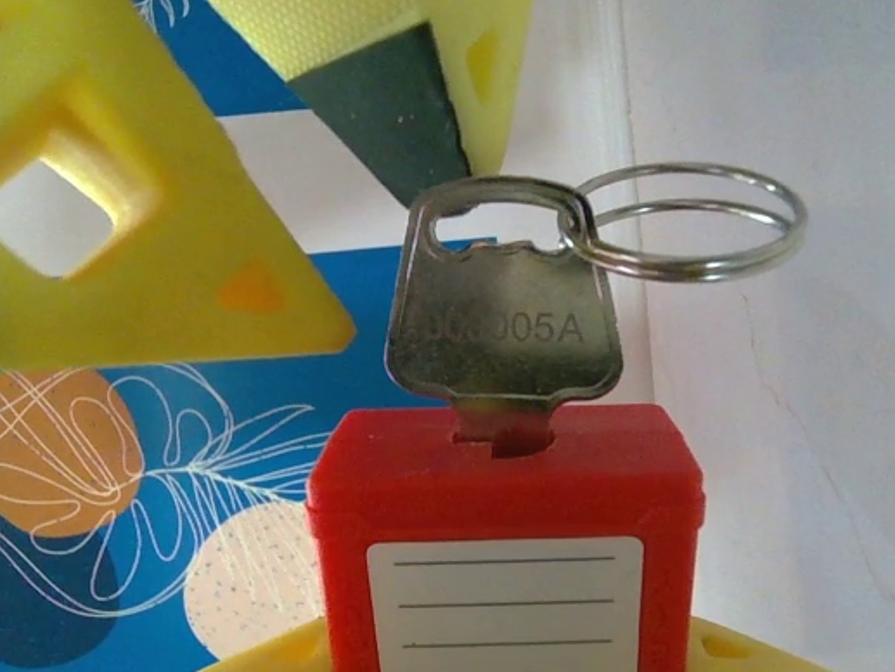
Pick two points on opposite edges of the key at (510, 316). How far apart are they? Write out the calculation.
Actual span ~ 2.8 cm
Opposite edges: (490, 442), (533, 181)
Span in the image = sqrt((533 - 490)**2 + (442 - 181)**2) = 265 px
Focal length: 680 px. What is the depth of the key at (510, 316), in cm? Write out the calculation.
Depth = focal length * actual span / span in the image = 680 * 2.8 / 265 = 7.2 cm
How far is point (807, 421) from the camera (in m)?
0.319
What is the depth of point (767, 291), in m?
0.351
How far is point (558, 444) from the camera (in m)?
0.071
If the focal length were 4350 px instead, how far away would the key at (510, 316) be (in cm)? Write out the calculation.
Depth = focal length * actual span / span in the image = 4350 * 2.8 / 265 = 46.0 cm
